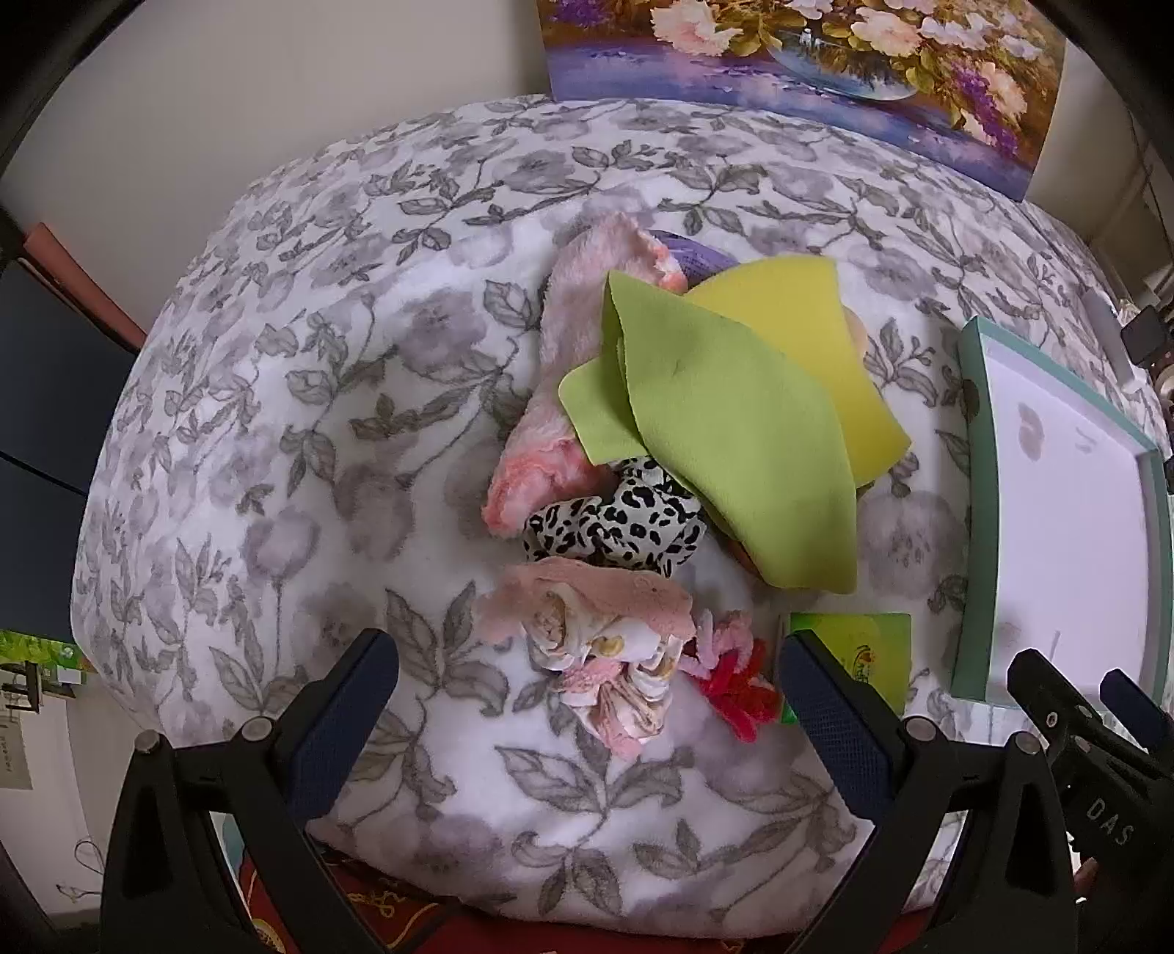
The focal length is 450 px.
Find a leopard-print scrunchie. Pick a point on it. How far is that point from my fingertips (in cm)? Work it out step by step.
Where the fingertips would meet: pixel (584, 621), depth ~ 13.1 cm
Leopard-print scrunchie: pixel (624, 525), depth ~ 16.6 cm
Forward = object depth - fingertip depth = 16.6 - 13.1 = 3.5 cm
Right of the fingertips ~ 1.5 cm
Down from the fingertips ~ -2.7 cm
Straight-line distance = sqrt(forward**2 + right**2 + down**2) = sqrt(3.5**2 + 1.5**2 + (-2.7)**2) = 4.7 cm
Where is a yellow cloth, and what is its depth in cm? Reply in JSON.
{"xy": [815, 330], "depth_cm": 14.4}
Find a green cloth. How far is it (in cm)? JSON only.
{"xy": [734, 439], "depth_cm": 14.5}
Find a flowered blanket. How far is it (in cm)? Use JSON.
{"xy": [293, 382], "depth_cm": 26.1}
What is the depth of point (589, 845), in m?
0.165
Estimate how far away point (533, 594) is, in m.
0.137
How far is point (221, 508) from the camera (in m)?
0.241
